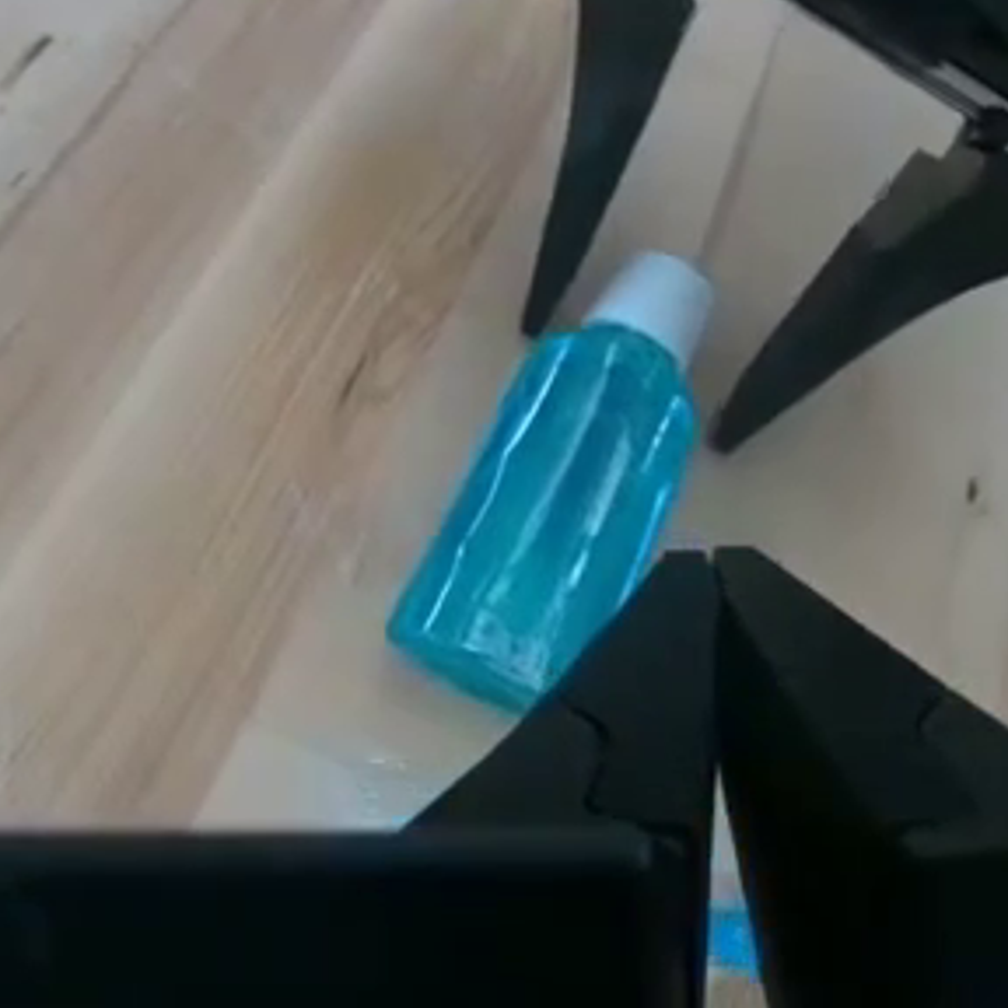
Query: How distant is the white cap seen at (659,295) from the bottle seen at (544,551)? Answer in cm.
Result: 5.8 centimeters
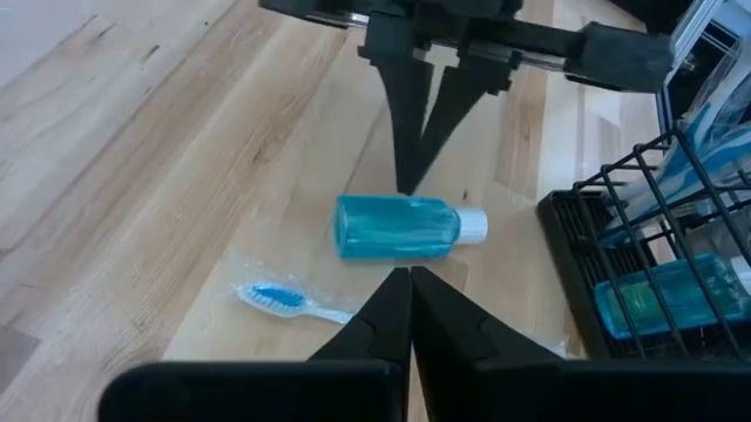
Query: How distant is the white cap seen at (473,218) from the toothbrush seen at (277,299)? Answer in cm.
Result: 12.5 centimeters
